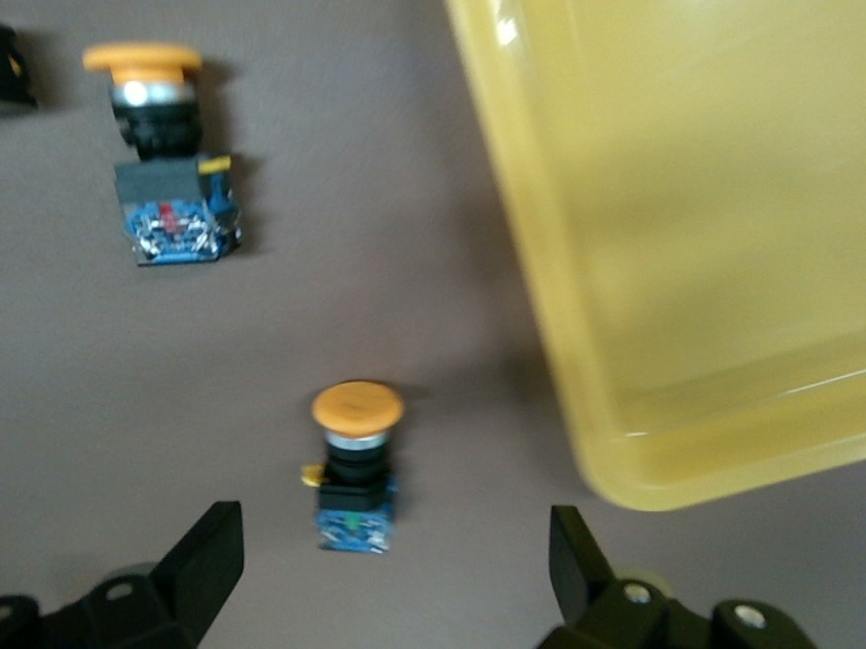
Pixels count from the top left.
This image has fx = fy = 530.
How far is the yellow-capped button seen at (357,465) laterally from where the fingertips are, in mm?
left by 23 mm
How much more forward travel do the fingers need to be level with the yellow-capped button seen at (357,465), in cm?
roughly 6.5 cm
